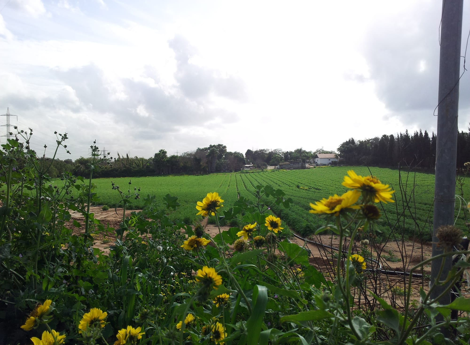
Which is bigger in real life, the yellow wildflower cluster seen at <353, 196> or the yellow flower seen at <369, 186>?

the yellow wildflower cluster

the depth at the green stem seen at <346, 281>? Roughly is fine.

0.30 metres or so.

